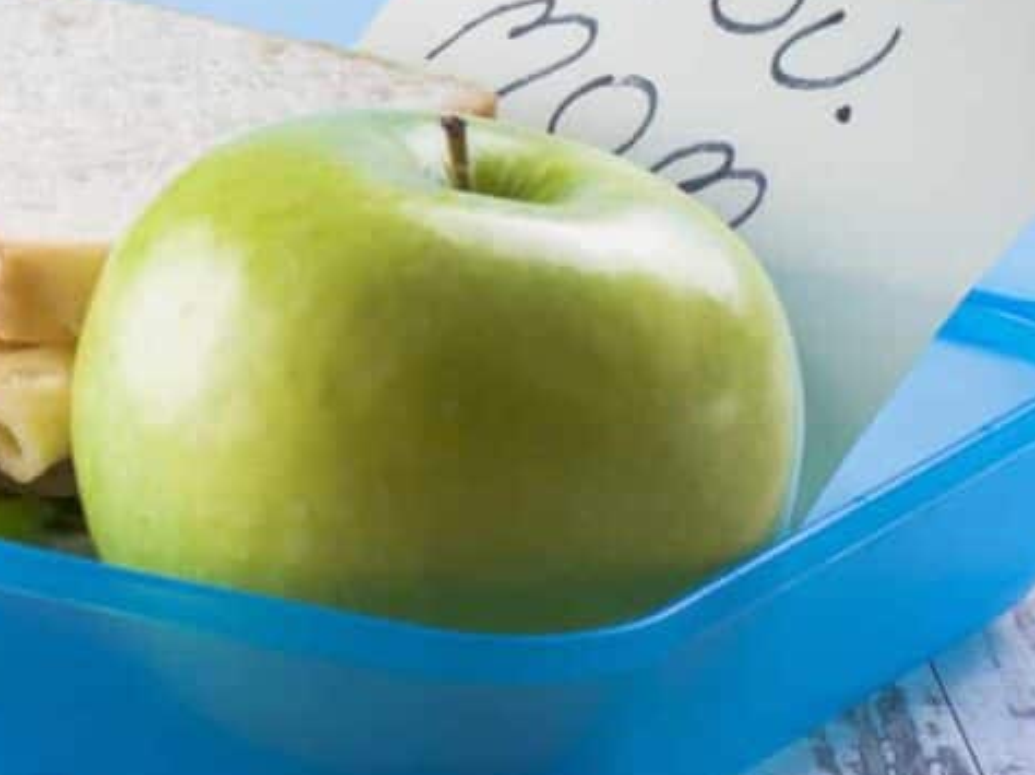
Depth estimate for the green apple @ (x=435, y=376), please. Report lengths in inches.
About 25.9 inches
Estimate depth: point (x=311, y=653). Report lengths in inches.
About 25.8 inches
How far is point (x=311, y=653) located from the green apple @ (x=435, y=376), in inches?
About 1.3 inches
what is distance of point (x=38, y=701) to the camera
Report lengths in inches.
About 26.9 inches
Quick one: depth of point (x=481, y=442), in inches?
About 25.9 inches
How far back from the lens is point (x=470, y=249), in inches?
About 26.0 inches
